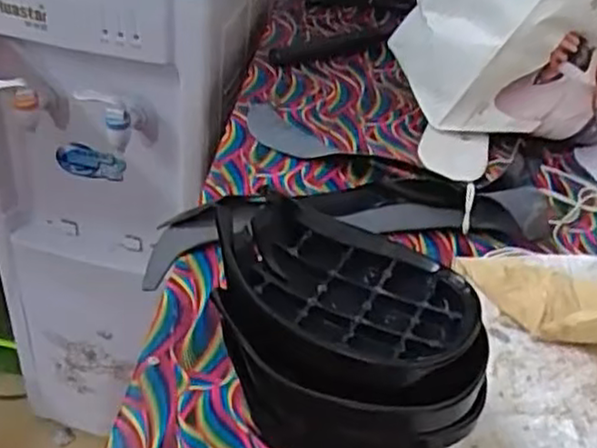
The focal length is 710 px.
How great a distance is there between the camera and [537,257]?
500 millimetres

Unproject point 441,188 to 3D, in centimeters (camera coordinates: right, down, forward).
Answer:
(10.9, -2.8, 54.9)

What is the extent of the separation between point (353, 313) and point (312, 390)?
1.72 inches

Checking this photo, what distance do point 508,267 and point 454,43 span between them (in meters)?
0.22

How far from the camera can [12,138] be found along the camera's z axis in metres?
0.77

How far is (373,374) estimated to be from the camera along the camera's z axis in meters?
0.32

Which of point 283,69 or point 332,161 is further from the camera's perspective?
point 283,69

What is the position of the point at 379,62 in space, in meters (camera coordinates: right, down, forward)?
(0.085, -0.171, 0.744)

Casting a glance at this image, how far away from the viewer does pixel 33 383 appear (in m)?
1.11

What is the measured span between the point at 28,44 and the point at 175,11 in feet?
0.58

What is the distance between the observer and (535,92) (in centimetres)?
60.3

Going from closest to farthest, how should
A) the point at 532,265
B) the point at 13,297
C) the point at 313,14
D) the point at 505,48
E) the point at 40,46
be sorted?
the point at 532,265 → the point at 505,48 → the point at 40,46 → the point at 313,14 → the point at 13,297

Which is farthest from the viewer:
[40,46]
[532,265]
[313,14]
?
[313,14]

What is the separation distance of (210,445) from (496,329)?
196 mm

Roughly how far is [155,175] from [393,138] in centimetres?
30.9

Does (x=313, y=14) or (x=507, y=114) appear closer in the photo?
(x=507, y=114)

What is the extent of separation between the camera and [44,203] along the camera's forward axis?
88.4cm

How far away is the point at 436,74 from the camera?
2.041 ft

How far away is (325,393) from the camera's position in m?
0.33

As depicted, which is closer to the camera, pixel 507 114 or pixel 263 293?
pixel 263 293

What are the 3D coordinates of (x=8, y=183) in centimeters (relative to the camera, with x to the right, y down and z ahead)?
(-34.1, -4.8, 83.1)

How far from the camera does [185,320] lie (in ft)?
1.47

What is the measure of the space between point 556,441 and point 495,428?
0.105 feet
